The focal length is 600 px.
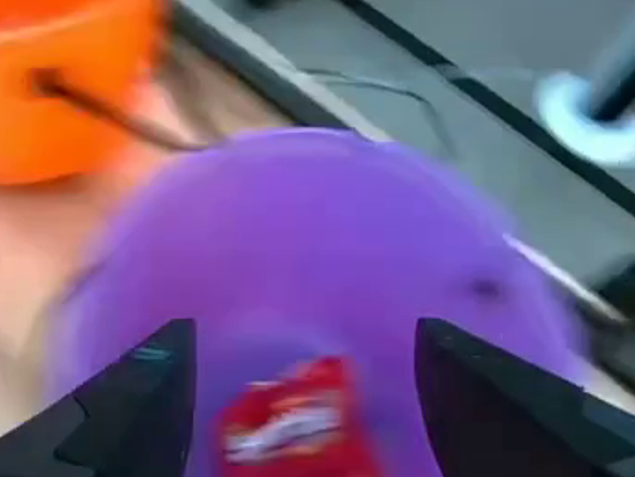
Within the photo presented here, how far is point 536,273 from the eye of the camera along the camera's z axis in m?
0.229

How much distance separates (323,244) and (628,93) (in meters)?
1.520

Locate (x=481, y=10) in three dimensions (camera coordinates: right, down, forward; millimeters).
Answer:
(492, -693, 1873)

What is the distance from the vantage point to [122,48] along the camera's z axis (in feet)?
0.914

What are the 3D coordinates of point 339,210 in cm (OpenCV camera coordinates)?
(0.9, -1.2, 26.4)

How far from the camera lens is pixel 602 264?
149.8 cm

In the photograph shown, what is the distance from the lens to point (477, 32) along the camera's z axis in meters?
1.820

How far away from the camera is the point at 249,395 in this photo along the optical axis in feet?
0.991

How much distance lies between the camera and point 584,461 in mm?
64

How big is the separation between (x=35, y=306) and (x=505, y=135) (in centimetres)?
150.5

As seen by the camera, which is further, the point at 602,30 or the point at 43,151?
the point at 602,30

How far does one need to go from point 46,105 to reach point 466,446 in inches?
9.95

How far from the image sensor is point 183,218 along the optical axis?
0.764 ft

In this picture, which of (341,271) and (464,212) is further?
(341,271)

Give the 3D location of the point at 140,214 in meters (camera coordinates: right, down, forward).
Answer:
(-0.062, -0.008, 0.205)

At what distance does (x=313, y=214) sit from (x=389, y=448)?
125mm

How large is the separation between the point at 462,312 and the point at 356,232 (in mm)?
57

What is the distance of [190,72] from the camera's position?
412 millimetres

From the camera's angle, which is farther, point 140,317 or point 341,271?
point 341,271

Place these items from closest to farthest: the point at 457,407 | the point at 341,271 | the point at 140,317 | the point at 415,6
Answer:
1. the point at 457,407
2. the point at 140,317
3. the point at 341,271
4. the point at 415,6

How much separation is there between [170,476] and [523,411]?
0.156 ft

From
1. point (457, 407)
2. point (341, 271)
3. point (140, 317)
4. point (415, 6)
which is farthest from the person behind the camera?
point (415, 6)

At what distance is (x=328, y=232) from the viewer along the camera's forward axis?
0.277m
